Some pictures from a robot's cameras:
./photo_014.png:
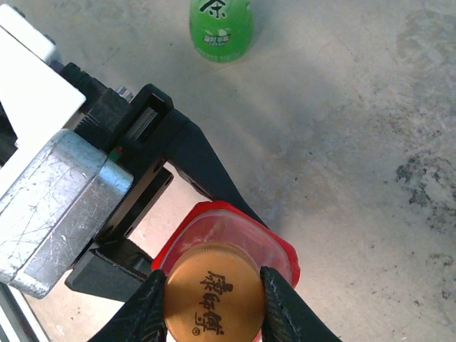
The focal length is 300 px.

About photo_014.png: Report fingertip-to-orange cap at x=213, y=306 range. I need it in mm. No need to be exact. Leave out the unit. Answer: 12
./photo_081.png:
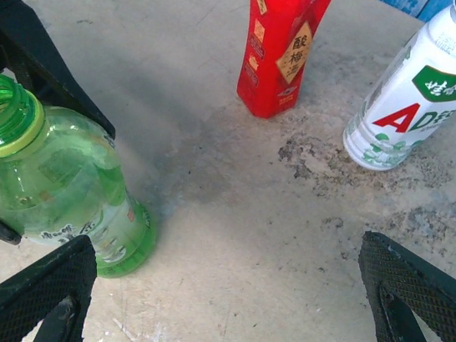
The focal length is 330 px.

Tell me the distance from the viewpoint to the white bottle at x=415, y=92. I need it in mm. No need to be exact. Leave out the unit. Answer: 250
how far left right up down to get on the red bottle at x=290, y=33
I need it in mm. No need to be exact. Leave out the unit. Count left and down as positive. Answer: -51, -26
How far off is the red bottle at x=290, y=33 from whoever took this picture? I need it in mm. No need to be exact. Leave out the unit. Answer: 271
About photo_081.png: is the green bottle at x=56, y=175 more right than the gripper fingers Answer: Nope.
